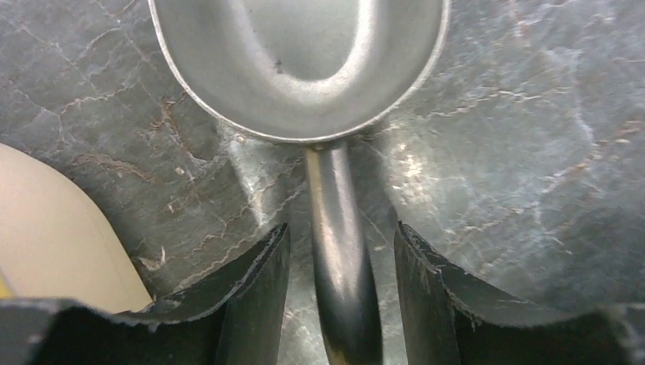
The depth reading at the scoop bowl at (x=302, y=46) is 14.1 cm.
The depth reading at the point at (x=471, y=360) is 5.8 cm.
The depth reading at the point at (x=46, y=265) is 9.5 cm.
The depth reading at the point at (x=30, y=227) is 9.7 cm.
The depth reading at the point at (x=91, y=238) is 12.5 cm.
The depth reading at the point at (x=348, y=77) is 14.2 cm.
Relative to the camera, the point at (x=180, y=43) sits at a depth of 11.2 cm.
